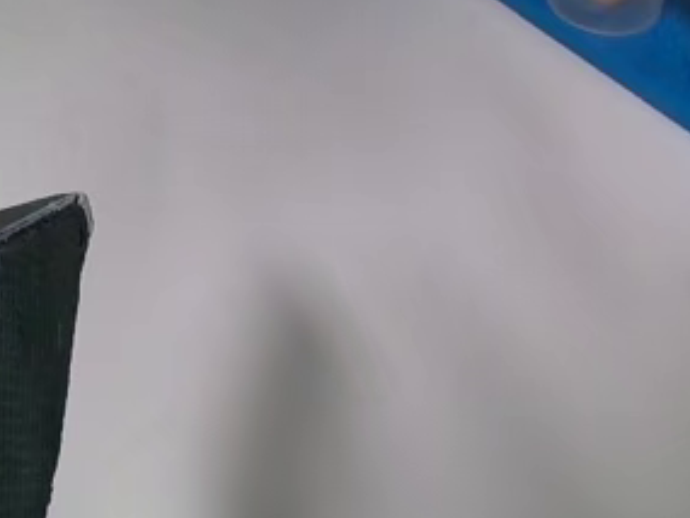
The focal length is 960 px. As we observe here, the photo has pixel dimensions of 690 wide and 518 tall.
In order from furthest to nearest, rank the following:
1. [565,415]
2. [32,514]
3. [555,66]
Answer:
1. [555,66]
2. [565,415]
3. [32,514]

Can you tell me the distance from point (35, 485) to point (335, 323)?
0.086m

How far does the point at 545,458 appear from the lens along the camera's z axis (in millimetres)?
152

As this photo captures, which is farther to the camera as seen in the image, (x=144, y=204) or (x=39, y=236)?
(x=144, y=204)

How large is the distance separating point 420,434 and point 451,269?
34 millimetres

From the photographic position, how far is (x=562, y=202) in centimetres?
18.9

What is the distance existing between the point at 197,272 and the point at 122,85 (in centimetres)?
5.4

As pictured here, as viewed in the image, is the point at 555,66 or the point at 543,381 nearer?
the point at 543,381

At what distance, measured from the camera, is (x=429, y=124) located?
0.201m

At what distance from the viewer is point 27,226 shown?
0.285 feet

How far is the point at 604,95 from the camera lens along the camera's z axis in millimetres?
213

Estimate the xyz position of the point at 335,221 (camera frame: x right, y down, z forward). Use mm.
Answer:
(-2, -7, 181)

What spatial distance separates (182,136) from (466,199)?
58 millimetres

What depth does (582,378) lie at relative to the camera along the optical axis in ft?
0.531

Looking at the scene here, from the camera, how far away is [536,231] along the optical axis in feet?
0.602

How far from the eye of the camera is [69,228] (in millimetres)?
97

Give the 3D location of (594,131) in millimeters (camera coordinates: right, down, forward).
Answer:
(53, -27, 204)

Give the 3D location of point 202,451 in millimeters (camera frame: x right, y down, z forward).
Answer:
(-22, 30, 150)

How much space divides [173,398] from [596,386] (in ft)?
0.229

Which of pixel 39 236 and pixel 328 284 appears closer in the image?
pixel 39 236

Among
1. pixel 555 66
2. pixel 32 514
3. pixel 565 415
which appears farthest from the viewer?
pixel 555 66

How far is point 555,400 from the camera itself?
0.159 metres
